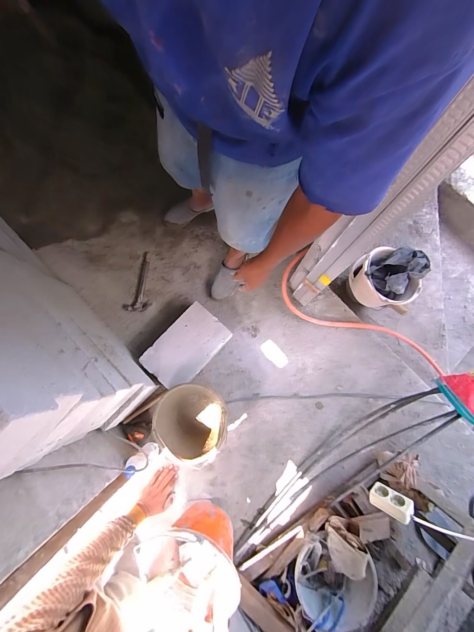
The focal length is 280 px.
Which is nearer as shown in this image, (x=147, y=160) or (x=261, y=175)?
(x=261, y=175)

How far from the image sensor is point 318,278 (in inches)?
36.82

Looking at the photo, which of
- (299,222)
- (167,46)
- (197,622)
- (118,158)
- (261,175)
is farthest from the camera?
(118,158)

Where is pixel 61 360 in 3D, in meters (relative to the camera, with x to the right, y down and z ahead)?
(-0.393, 0.100, 0.620)

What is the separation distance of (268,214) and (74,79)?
1.438 meters

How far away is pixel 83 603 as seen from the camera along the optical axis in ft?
2.332

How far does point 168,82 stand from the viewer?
0.319 meters

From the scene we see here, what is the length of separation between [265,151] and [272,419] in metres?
0.970

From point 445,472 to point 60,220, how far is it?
2.009m

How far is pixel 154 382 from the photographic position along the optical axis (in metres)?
1.058

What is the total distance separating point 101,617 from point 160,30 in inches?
47.03

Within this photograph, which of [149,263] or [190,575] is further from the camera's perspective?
[149,263]

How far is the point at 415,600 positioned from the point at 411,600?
0.53 inches

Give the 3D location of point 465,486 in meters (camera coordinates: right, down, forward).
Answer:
(0.908, 0.679, 1.101)

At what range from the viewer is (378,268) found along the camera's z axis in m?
1.111

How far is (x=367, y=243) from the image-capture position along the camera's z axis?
0.637m

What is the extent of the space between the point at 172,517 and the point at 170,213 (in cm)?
128.2

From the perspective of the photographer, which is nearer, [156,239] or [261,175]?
[261,175]

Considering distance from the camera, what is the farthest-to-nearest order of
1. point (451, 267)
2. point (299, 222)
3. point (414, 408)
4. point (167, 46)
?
point (451, 267), point (414, 408), point (299, 222), point (167, 46)

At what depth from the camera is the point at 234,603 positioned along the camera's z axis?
0.661 metres

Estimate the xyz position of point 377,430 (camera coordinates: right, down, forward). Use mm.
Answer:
(577, 471, 1139)

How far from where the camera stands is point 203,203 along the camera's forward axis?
1168 millimetres

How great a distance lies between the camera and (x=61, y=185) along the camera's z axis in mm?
1328
